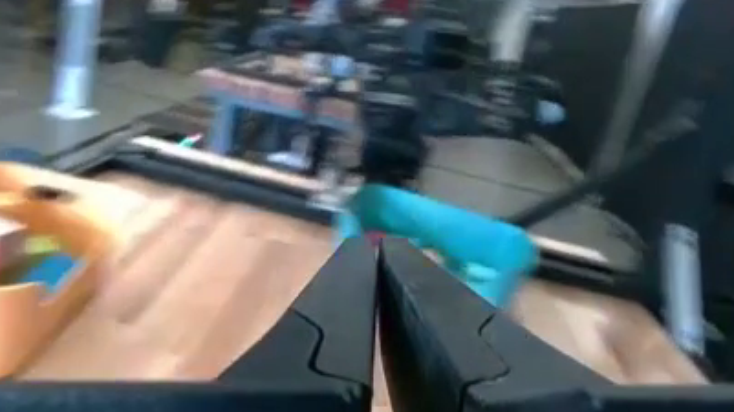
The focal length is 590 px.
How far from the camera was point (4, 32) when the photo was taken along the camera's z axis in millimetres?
4427

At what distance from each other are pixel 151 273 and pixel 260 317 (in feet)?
0.383

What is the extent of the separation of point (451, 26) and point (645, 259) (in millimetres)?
407

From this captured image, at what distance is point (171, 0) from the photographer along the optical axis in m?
4.446

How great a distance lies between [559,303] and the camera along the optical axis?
71.6 cm

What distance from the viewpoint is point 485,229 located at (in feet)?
2.359

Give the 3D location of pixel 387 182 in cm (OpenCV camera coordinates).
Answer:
(2.4, -3.2, 77.2)

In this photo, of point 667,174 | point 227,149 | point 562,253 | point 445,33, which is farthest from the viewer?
point 227,149

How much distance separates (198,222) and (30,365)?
0.993ft

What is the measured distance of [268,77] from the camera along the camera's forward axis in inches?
73.94

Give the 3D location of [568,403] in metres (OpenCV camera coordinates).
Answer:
(0.014, 0.014, 0.044)

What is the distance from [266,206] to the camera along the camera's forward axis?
0.788 meters

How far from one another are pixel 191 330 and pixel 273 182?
14.50 inches

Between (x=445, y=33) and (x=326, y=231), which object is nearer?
(x=445, y=33)

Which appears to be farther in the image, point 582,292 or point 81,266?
point 582,292

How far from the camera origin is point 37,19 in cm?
446.3

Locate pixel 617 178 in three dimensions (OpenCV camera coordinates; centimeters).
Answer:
(31.6, -3.6, 77.4)

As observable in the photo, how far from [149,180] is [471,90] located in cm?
44.1

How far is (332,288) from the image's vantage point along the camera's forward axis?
0.082 metres

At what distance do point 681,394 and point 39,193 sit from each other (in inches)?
22.61

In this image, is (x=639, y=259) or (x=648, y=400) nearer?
(x=648, y=400)

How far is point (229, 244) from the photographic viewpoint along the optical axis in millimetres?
655

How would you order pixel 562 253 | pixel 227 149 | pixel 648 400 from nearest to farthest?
pixel 648 400 < pixel 562 253 < pixel 227 149
